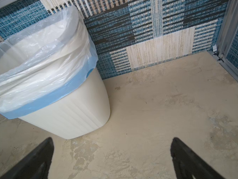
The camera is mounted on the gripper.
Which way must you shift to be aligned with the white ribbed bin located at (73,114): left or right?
left
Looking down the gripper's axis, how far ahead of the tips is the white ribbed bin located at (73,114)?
I'd say 17.0 cm.
